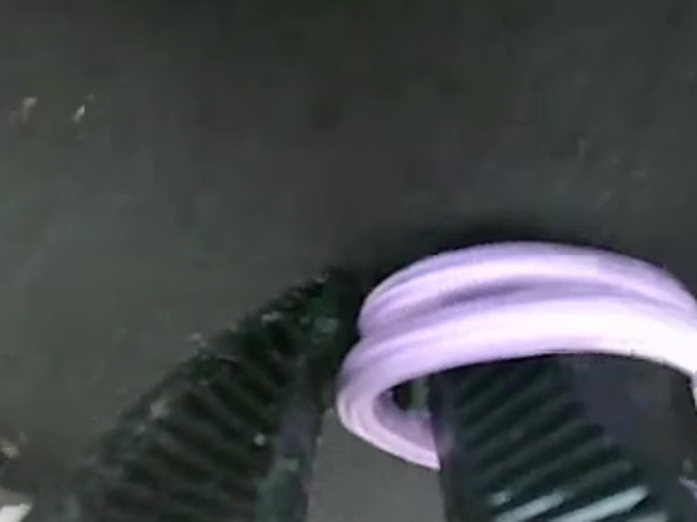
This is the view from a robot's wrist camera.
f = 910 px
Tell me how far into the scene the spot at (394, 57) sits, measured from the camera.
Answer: The camera is 10.5 centimetres from the spot at (394, 57).
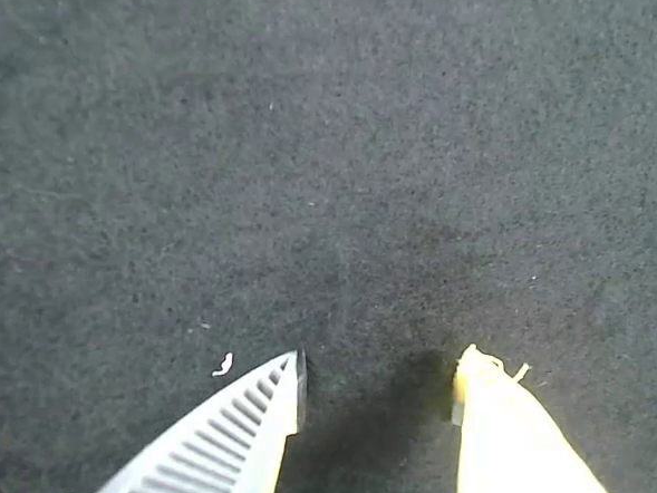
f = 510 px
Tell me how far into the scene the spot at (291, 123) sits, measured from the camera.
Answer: The camera is 10.9 centimetres from the spot at (291, 123).
